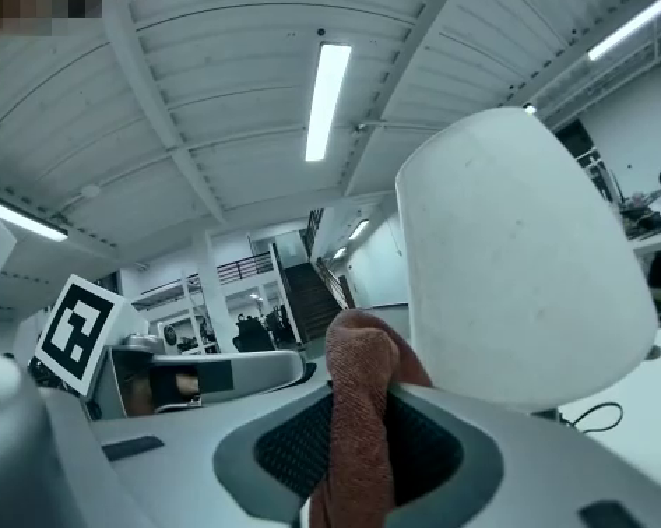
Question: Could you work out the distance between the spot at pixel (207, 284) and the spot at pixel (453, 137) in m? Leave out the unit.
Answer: 3.4

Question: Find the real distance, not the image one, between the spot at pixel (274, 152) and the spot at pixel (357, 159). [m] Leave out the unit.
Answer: 1.1

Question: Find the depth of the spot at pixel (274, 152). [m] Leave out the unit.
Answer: 2.4

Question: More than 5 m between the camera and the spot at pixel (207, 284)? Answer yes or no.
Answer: no

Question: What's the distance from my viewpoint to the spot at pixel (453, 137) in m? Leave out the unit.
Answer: 0.1

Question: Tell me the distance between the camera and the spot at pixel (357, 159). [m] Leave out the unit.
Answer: 2.8

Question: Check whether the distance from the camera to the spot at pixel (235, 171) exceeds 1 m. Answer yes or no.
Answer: yes

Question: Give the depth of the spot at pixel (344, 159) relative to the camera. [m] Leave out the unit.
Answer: 3.0

